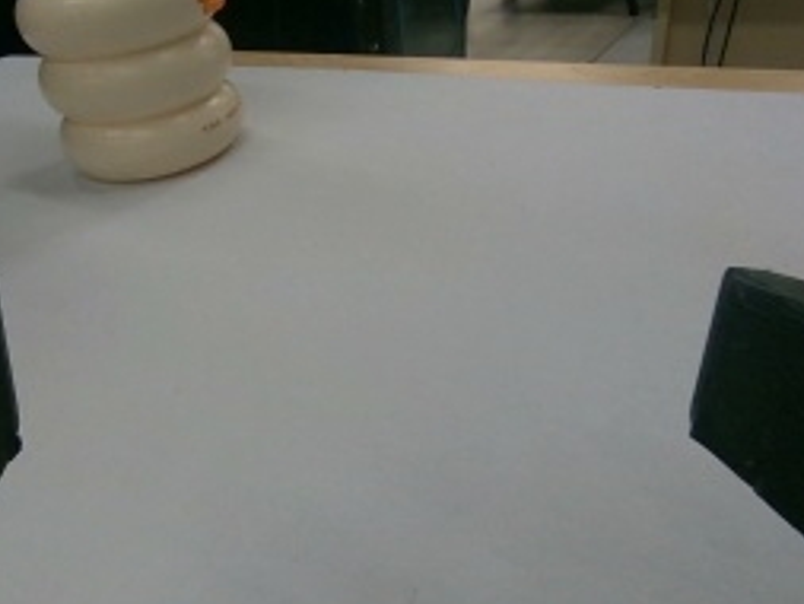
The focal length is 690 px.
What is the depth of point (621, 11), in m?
3.093
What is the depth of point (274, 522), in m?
0.174
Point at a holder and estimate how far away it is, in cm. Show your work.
Pixel: (131, 61)
Opposite edges: (38, 82), (231, 46)
Size in the image = √((231 − 38)² + (82 − 46)²) = 196 px
Physical size ≈ 10.0 cm
Distance = focal length × physical size ÷ size in the image = 690 × 10.0 ÷ 196 = 35.2 cm
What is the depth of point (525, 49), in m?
2.839
